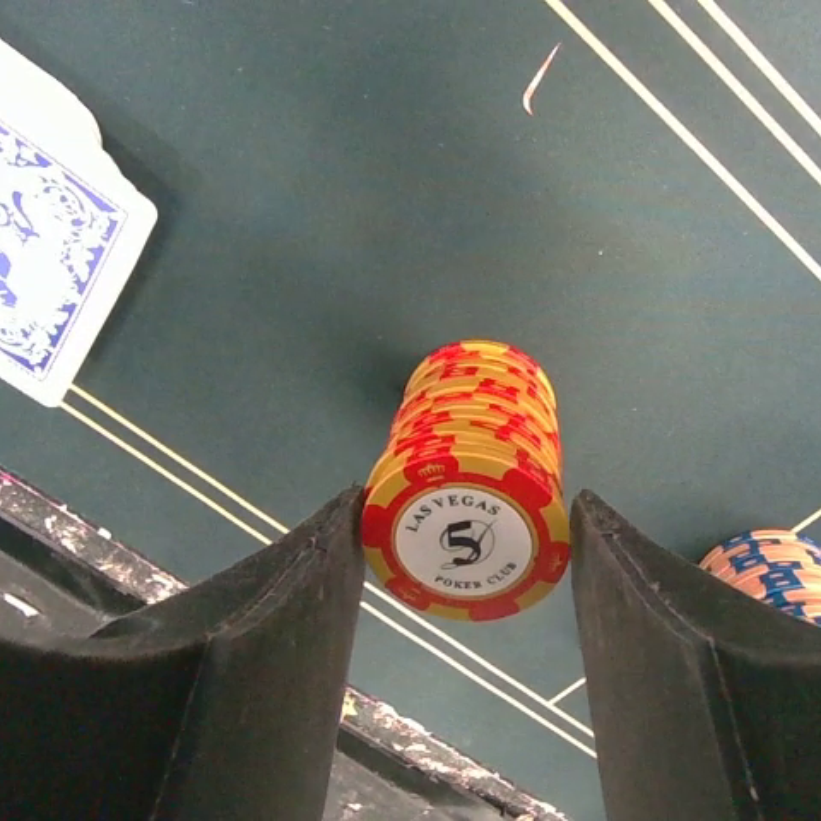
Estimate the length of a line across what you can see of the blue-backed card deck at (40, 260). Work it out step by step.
Physical span ≈ 7.5 cm
Edge pixels: (40, 69), (40, 401)
Span in the image = 401 − 69 = 332 px
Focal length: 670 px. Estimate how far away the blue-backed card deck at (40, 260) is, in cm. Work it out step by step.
Depth = focal length × physical span ÷ span in the image = 670 × 7.5 ÷ 332 = 15.1 cm
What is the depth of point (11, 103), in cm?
13.4
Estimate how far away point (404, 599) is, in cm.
13.6
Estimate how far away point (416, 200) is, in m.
0.15
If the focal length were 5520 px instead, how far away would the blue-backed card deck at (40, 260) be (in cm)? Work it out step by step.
Depth = focal length × physical span ÷ span in the image = 5520 × 7.5 ÷ 332 = 124.7 cm
